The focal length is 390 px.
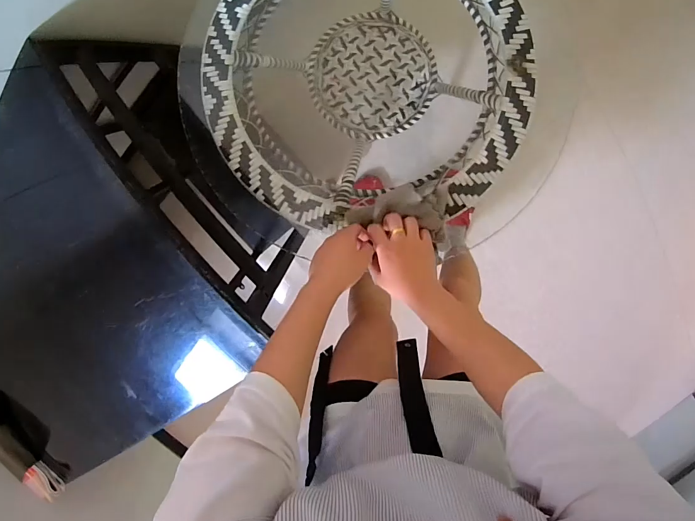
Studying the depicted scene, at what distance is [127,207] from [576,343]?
1506 millimetres

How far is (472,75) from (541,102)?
25.0cm

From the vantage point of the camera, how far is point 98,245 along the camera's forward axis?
0.471 meters

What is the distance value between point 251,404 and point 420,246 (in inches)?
11.71

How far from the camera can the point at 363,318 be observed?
0.746 metres

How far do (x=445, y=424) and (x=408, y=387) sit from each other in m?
0.081

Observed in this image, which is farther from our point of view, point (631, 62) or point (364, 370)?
point (631, 62)

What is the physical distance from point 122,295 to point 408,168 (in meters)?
0.831

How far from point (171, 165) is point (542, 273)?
3.684ft

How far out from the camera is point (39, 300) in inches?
22.44

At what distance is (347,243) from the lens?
0.499 m

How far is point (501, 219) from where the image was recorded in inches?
41.81

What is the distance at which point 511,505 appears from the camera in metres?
0.230

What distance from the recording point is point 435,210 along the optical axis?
1.736 ft

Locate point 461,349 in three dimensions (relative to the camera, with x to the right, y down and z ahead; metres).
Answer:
(0.121, 0.097, 0.401)

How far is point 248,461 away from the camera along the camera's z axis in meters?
0.286

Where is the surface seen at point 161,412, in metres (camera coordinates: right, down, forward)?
(-0.342, 0.279, 0.611)

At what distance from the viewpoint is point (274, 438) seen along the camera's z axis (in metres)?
0.319

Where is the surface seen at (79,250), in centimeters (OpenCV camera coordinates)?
(-41.0, -0.6, 48.9)
